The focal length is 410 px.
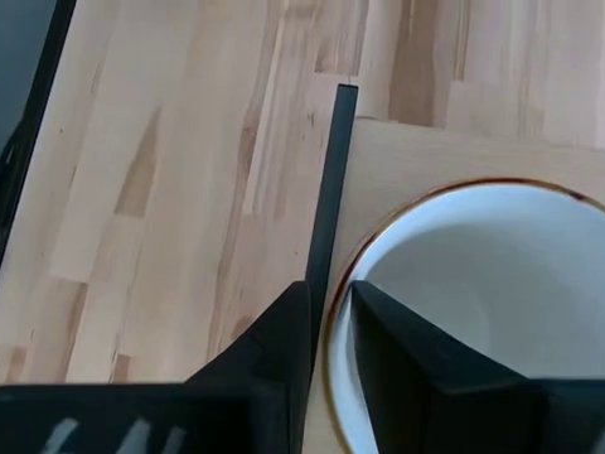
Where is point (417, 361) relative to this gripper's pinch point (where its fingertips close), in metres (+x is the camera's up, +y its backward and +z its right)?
(-0.002, 0.044, 0.010)

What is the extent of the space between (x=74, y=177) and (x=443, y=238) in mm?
384

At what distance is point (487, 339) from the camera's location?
0.145m

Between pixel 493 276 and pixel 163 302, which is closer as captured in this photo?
pixel 493 276

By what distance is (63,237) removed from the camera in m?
0.390

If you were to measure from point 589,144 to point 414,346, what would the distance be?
1.313 ft

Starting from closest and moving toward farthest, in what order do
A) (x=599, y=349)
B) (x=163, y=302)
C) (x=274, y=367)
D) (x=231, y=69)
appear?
(x=274, y=367) < (x=599, y=349) < (x=163, y=302) < (x=231, y=69)

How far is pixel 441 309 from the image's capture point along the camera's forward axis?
0.143 m

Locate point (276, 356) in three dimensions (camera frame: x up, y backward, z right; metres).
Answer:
(-0.021, -0.065, -0.004)

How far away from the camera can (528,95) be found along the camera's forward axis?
386 mm

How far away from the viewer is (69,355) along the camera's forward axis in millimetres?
369

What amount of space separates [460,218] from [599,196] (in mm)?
146

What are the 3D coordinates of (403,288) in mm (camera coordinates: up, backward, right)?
(-21, -138, 34)

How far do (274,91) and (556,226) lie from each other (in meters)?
0.327

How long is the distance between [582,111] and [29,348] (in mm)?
559

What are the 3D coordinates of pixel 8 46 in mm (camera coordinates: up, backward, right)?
(623, -1377, -1014)

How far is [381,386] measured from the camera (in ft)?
0.265

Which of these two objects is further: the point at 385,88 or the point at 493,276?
the point at 385,88

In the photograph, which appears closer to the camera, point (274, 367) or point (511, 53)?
point (274, 367)

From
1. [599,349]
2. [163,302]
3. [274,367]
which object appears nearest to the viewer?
[274,367]

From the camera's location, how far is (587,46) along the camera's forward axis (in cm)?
39.0

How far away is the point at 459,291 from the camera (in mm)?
143

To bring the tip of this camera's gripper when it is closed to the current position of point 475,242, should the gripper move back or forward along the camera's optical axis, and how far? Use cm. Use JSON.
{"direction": "forward", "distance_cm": 2.5}

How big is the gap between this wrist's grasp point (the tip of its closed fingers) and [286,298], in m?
0.021

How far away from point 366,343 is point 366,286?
1.6 centimetres

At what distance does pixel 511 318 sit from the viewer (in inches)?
5.59

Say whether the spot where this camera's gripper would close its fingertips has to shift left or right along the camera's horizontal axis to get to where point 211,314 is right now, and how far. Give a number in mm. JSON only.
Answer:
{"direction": "left", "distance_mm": 91}
